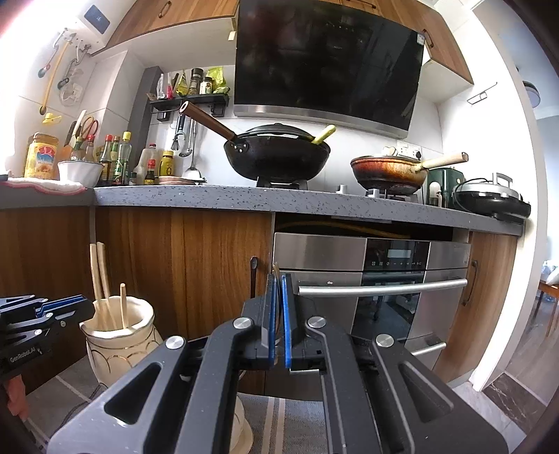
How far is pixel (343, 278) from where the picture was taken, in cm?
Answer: Around 44.0cm.
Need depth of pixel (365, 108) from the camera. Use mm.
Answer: Around 851mm.
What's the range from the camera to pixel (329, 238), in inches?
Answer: Around 17.0in.
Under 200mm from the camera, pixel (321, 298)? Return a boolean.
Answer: False
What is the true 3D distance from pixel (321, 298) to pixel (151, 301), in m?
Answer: Around 0.401m.
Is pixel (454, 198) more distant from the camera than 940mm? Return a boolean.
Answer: False
